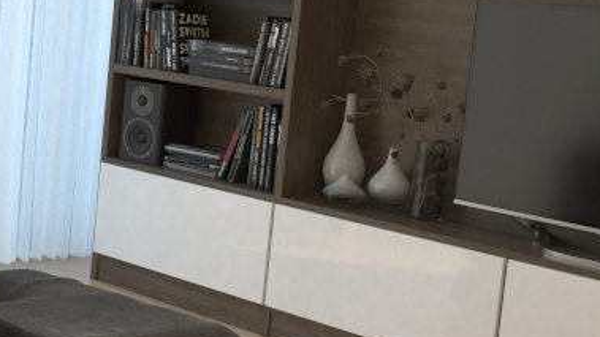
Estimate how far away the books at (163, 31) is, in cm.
576.8
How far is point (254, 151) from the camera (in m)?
5.39
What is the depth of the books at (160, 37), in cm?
570.0
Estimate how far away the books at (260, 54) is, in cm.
528.3
